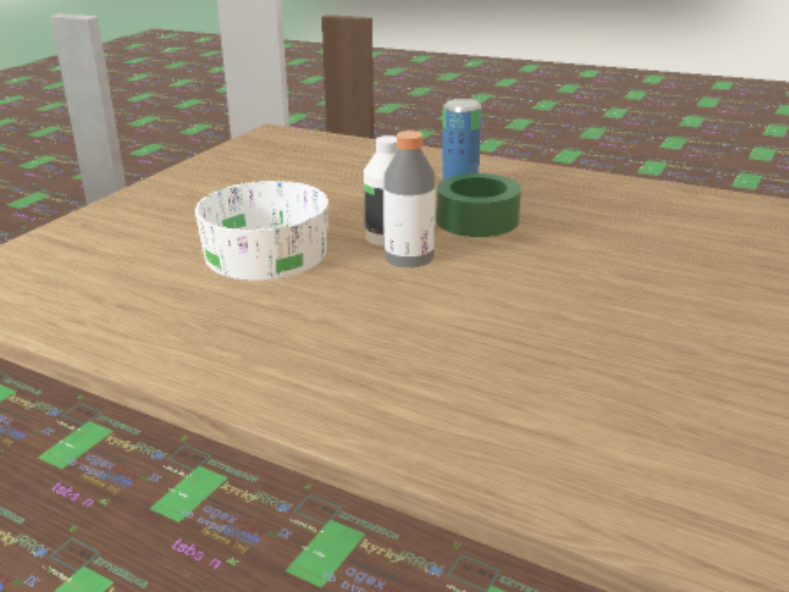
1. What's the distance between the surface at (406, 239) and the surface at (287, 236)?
Approx. 14.5 centimetres.
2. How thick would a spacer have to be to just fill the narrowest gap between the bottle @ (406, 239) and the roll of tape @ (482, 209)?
Approx. 6.1 centimetres.
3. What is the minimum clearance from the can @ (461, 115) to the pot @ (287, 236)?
Approx. 21.8 centimetres.
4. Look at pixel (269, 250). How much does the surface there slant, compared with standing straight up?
Approx. 4 degrees.
